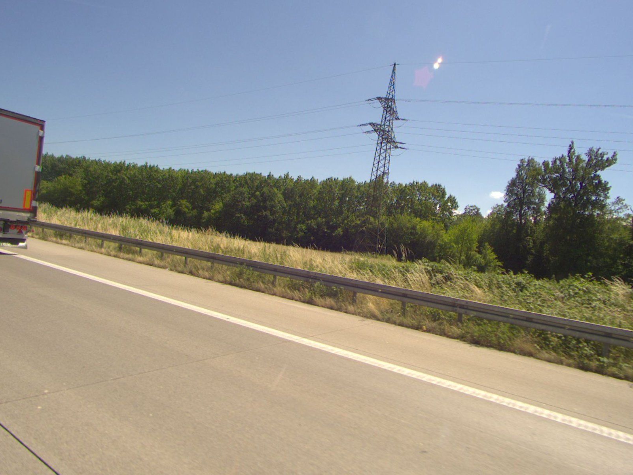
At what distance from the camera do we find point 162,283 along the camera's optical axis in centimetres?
995

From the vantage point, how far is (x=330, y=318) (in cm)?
813

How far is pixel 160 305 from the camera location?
732 centimetres

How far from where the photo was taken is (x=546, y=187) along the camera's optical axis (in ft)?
252

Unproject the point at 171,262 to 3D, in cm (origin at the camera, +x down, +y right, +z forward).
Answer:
(83, -493, 1356)

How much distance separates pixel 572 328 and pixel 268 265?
301 inches

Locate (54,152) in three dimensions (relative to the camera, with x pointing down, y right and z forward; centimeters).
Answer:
(-233, -752, 1172)

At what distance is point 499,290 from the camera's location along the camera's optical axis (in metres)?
10.5

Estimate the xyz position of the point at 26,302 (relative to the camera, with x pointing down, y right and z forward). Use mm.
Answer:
(976, -4480, 6254)

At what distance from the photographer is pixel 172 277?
1131 centimetres

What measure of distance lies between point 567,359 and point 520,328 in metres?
1.11

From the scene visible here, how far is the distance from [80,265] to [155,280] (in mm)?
2667

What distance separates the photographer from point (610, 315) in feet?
25.7

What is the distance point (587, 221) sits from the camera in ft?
234

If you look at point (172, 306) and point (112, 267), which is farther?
point (112, 267)

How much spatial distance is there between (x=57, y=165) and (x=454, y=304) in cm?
1151

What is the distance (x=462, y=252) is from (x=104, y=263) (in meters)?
75.5

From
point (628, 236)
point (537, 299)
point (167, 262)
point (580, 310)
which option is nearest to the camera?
point (580, 310)

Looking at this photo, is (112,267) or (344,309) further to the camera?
(112,267)

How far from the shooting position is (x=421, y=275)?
10.9 metres

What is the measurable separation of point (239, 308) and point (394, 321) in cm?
338

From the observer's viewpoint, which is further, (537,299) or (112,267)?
(112,267)

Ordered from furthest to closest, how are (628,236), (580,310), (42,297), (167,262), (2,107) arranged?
(628,236) → (167,262) → (2,107) → (580,310) → (42,297)
